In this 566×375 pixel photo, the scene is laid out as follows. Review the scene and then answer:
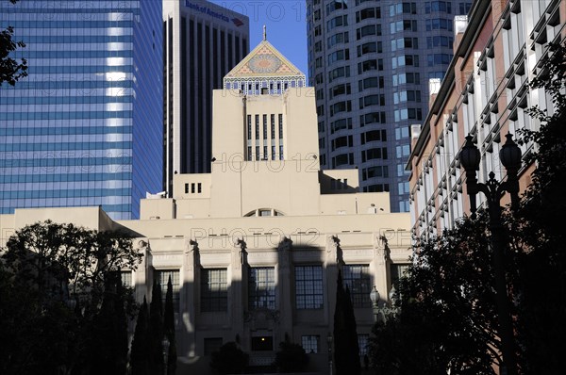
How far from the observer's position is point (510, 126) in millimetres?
44500

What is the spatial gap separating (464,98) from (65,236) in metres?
26.7

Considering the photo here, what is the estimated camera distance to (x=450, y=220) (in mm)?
60375

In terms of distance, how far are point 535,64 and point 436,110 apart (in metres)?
27.0

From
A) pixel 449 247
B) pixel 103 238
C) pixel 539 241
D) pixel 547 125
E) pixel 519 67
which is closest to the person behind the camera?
pixel 547 125

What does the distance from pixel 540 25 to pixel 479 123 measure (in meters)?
12.4

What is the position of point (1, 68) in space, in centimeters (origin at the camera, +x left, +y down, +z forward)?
(587, -249, 1995)

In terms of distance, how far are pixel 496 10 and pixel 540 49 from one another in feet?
25.5

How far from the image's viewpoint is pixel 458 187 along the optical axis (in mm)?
56719

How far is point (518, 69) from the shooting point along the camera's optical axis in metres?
42.5

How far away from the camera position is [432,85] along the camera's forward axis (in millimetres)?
75062

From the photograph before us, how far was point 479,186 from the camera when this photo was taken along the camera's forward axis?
1980 cm

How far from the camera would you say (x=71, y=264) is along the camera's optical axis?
6150cm

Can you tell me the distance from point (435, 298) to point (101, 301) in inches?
1523

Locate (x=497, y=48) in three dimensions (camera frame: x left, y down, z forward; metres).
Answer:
(-10.56, -6.85, 47.12)

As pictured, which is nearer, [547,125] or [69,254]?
[547,125]

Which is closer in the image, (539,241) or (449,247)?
(539,241)

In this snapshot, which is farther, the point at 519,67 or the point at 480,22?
the point at 480,22

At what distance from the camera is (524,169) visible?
136 ft

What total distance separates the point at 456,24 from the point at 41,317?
108 ft

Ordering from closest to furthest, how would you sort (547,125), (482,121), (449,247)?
(547,125) < (449,247) < (482,121)

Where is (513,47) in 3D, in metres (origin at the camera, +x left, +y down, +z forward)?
(-10.60, -6.44, 44.00)

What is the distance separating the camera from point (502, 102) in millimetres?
45938
